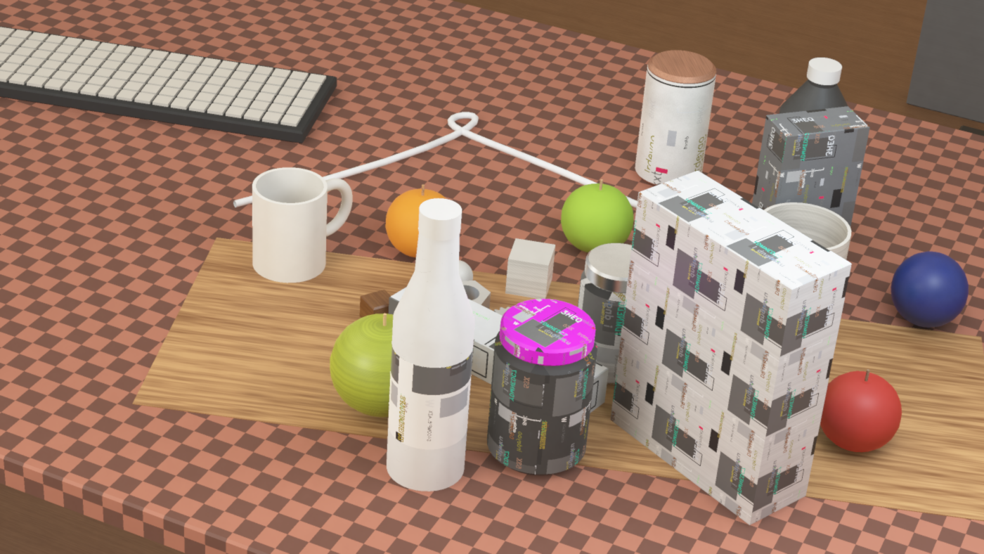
the cube at (x=530, y=268) camera depth - 167 centimeters
the mug at (x=294, y=223) depth from viewpoint - 164 centimeters
closest between the box at (x=727, y=343) and the keyboard at (x=162, y=85) - the box
closer to viewer pixel (x=642, y=443) vs pixel (x=629, y=55) - pixel (x=642, y=443)
which nearer pixel (x=573, y=110) or pixel (x=256, y=268) - pixel (x=256, y=268)
pixel (x=836, y=102) observed depth - 174 centimeters
